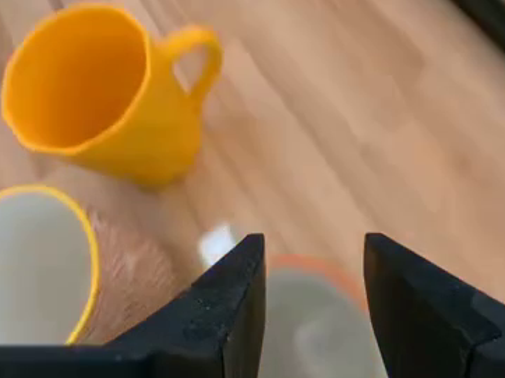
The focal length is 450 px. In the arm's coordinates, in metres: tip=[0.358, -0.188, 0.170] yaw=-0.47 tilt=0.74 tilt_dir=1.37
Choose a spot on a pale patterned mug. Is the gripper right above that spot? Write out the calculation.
Pale patterned mug: pixel (315, 331)
Spot straight below the gripper: (364, 302)
Error right in the picture ≈ -0.029 m
Error up in the picture ≈ -0.016 m
Picture right, in the arm's axes = (cos(yaw), sin(yaw)) = (cos(-0.47), sin(-0.47)) = (0.892, -0.453)
Picture up, in the arm's axes = (-sin(yaw), cos(yaw)) = (0.453, 0.892)
Move = error right × picture right + error up × picture up = -0.029 × (0.892, -0.453) + (-0.016) × (0.453, 0.892) = (-0.033, -0.001) m
Target = tip + move = (0.358, -0.188) + (-0.033, -0.001) = (0.325, -0.189) m
Length of the move = √((-0.033)² + (-0.001)²) = 0.033 m
Lined up (within 0.02 m)? 0.033 ≥ 0.02, so no
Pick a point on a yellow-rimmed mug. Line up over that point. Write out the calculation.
Yellow-rimmed mug: pixel (16, 268)
Spot straight below the gripper: (364, 302)
Error right in the picture ≈ -0.157 m
Error up in the picture ≈ 0.011 m
Picture right, in the arm's axes = (cos(yaw), sin(yaw)) = (cos(-0.47), sin(-0.47)) = (0.892, -0.453)
Picture up, in the arm's axes = (-sin(yaw), cos(yaw)) = (0.453, 0.892)
Move = error right × picture right + error up × picture up = -0.157 × (0.892, -0.453) + 0.011 × (0.453, 0.892) = (-0.135, 0.081) m
Target = tip + move = (0.358, -0.188) + (-0.135, 0.081) = (0.223, -0.107) m
Length of the move = √((-0.135)² + 0.081²) = 0.157 m
Lined up before the move (within 0.02 m)? 0.157 ≥ 0.02, so no
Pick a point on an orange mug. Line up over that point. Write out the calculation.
Orange mug: pixel (99, 94)
Spot straight below the gripper: (364, 302)
Error right in the picture ≈ -0.164 m
Error up in the picture ≈ 0.134 m
Picture right, in the arm's axes = (cos(yaw), sin(yaw)) = (cos(-0.47), sin(-0.47)) = (0.892, -0.453)
Picture up, in the arm's axes = (-sin(yaw), cos(yaw)) = (0.453, 0.892)
Move = error right × picture right + error up × picture up = -0.164 × (0.892, -0.453) + 0.134 × (0.453, 0.892) = (-0.086, 0.194) m
Target = tip + move = (0.358, -0.188) + (-0.086, 0.194) = (0.272, 0.006) m
Length of the move = √((-0.086)² + 0.194²) = 0.212 m
Lined up before the move (within 0.02 m)? 0.212 ≥ 0.02, so no
